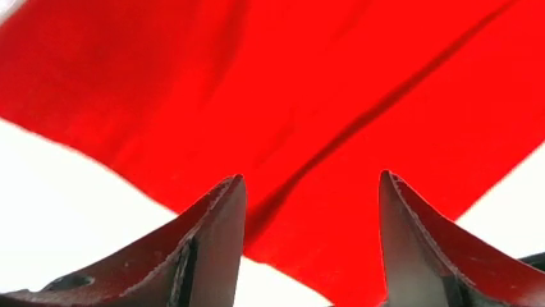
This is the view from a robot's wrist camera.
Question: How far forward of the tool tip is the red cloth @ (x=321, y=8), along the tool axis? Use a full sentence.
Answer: The remaining forward travel before the fingers are even with the red cloth @ (x=321, y=8) is 7.8 cm.

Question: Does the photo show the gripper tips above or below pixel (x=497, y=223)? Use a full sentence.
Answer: The gripper tips appear above pixel (x=497, y=223) in the photo.

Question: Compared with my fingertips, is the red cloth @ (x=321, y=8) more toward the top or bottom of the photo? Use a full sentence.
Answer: The red cloth @ (x=321, y=8) is nearer the top of the photo than the fingertips.

